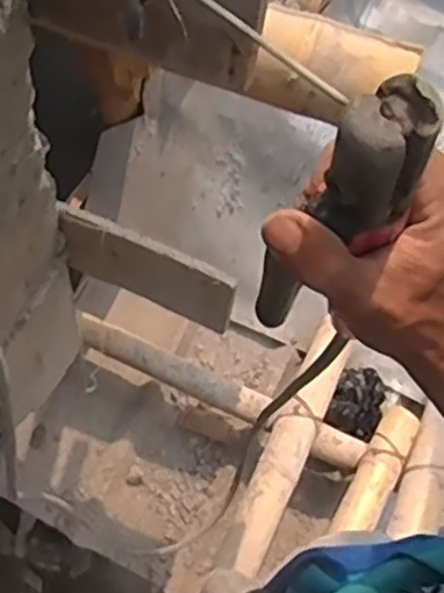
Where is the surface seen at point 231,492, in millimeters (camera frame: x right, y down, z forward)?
(20, 461, 1754)

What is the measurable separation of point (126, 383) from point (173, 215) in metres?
0.43

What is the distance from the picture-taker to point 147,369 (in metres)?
1.68

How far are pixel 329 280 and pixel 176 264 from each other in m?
0.45

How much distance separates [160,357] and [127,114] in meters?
0.57

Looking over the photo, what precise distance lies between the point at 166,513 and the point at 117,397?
298 millimetres

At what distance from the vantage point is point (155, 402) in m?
1.80

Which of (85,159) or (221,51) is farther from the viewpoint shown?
(85,159)

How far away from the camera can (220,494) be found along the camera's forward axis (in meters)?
1.75

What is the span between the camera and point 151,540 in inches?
68.79

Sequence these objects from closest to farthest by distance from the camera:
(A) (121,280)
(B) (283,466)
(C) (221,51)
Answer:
(C) (221,51), (A) (121,280), (B) (283,466)

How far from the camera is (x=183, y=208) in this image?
1724 millimetres

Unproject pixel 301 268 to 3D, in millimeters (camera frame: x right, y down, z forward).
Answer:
(31, -11, 291)

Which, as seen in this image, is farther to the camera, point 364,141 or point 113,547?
point 113,547

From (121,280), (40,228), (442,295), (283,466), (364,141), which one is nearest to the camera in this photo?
(364,141)

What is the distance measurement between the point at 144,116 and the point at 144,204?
0.677 feet

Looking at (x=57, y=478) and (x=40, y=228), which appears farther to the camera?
(x=57, y=478)

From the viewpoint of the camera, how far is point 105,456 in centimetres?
177.9

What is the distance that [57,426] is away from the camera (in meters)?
1.78

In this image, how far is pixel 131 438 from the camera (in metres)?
1.78

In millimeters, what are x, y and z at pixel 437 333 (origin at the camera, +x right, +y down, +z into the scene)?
(94, 16, 334)

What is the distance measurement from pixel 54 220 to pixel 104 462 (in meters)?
1.16

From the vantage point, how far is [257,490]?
1496 millimetres
